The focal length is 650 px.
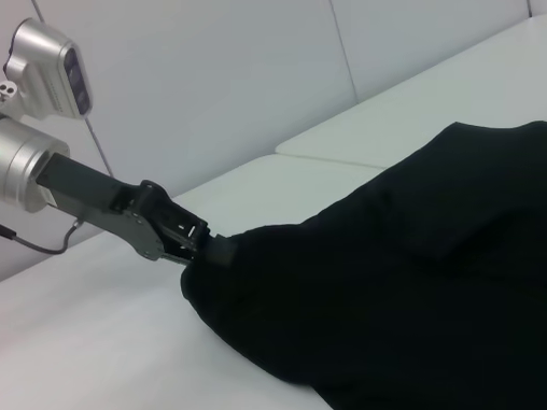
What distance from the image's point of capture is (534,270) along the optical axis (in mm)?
423

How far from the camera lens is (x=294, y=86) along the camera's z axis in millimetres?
941

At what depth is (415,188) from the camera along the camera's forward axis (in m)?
0.605

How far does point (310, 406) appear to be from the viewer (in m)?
0.374

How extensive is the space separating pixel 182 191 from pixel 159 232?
36.0cm

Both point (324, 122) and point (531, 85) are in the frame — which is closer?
point (531, 85)

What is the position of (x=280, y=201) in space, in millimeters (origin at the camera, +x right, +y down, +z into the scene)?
(8, -4, 713)

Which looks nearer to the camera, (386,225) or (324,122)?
(386,225)

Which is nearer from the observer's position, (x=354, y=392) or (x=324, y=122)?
(x=354, y=392)

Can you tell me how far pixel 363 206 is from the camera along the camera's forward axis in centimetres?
60.6

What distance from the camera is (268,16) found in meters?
0.898

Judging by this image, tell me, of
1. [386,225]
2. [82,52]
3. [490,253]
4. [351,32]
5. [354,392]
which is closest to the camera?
[354,392]

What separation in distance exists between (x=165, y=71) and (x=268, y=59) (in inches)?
5.99

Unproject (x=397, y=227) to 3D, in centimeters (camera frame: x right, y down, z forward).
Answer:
(10.5, 1.9, 54.6)

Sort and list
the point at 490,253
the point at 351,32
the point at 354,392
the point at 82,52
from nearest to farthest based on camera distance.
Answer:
the point at 354,392 → the point at 490,253 → the point at 82,52 → the point at 351,32

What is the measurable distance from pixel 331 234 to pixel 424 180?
116mm

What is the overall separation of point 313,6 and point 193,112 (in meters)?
0.237

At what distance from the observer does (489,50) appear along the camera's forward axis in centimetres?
105.1

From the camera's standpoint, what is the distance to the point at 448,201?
22.09 inches

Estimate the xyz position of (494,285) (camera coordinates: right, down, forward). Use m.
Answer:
(0.145, 0.053, 0.422)

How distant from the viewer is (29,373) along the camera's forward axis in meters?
0.533

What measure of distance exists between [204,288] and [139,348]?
67 millimetres

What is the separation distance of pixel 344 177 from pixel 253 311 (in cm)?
27.0
